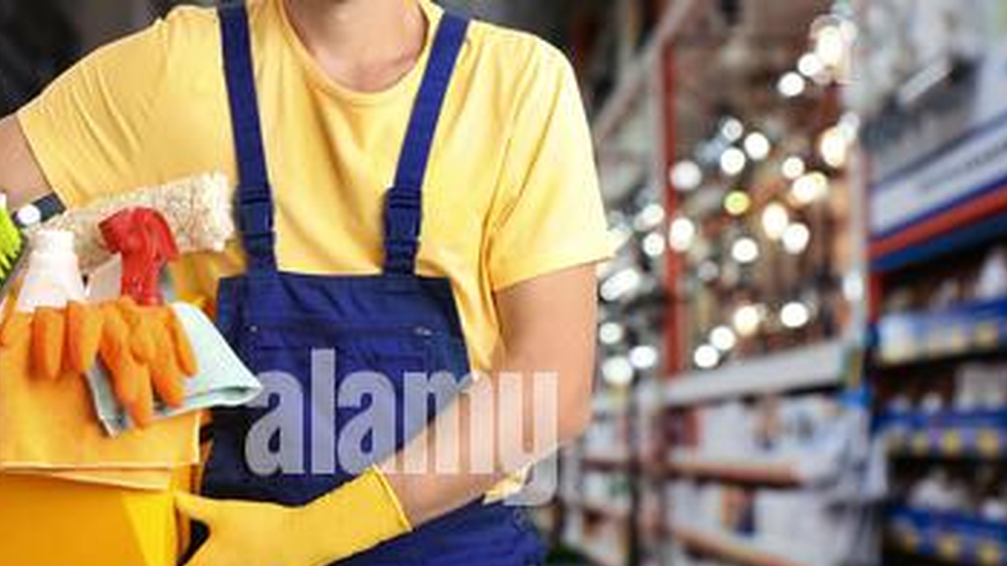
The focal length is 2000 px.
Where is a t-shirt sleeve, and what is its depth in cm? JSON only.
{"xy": [546, 183], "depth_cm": 204.8}
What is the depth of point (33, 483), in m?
1.857
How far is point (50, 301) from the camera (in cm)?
184.4
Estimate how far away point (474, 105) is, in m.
2.067
